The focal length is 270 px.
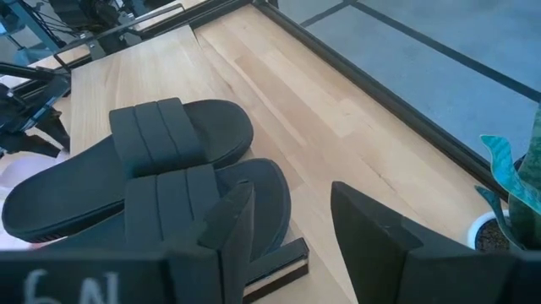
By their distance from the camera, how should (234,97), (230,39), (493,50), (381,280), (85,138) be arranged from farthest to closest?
(493,50), (230,39), (234,97), (85,138), (381,280)

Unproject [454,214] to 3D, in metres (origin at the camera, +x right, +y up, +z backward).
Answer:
(0.248, -0.085, -0.367)

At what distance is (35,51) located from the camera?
2316 millimetres

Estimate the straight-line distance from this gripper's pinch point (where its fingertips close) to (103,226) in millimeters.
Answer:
206

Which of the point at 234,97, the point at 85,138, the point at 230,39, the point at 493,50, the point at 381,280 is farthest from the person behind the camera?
the point at 493,50

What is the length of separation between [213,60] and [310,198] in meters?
0.405

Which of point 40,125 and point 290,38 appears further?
point 290,38

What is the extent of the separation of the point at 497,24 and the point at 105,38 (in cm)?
235.2

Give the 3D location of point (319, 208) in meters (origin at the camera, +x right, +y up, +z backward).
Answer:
(0.072, -0.082, -0.400)

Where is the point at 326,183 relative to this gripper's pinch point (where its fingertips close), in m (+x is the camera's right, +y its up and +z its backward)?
(0.076, -0.030, -0.310)

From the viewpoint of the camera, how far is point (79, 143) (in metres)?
0.357

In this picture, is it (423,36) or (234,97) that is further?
(423,36)

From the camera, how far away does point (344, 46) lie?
6.374 feet

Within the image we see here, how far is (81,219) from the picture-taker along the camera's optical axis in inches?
9.62

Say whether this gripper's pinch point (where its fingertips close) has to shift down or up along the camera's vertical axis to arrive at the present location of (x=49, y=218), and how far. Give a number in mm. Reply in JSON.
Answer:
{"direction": "down", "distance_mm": 42}

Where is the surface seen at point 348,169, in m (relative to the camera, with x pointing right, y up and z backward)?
(0.123, -0.027, -0.428)

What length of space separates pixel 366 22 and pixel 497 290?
237.3cm

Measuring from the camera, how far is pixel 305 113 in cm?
50.3

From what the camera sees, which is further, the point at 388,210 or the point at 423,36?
the point at 423,36

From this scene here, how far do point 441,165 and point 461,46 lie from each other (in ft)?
6.016

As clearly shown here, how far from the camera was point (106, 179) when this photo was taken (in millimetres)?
264

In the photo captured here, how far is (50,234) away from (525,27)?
2575 mm

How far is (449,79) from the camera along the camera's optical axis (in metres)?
1.627

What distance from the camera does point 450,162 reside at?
40.8cm

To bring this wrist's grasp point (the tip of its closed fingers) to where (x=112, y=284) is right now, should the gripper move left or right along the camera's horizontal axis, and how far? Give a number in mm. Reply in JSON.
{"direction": "left", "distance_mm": 31}

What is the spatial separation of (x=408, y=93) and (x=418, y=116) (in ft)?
4.383

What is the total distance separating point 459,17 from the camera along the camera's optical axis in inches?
76.48
